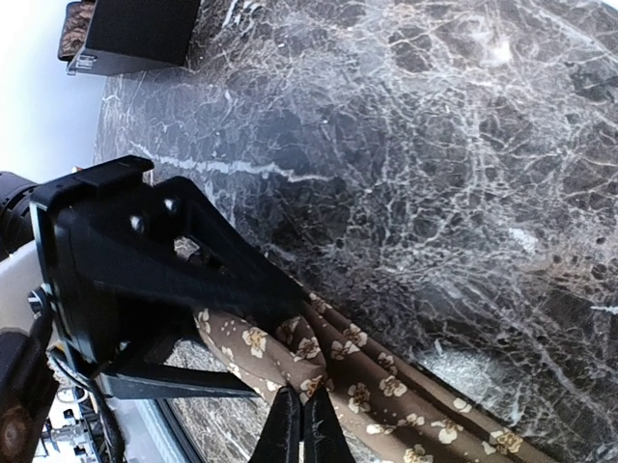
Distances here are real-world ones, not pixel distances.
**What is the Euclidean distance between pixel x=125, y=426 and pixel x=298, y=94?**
The distance from pixel x=125, y=426 to pixel x=298, y=94 is 62.6 cm.

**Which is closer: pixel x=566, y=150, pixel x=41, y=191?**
In the comparison between pixel x=566, y=150 and pixel x=41, y=191, the closer to the camera is pixel x=566, y=150.

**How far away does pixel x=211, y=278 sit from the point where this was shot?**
Measured from the camera, pixel x=211, y=278 is 10.4 cm away.

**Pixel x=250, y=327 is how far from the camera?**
Pixel x=250, y=327 has a depth from the camera of 9.9 cm.

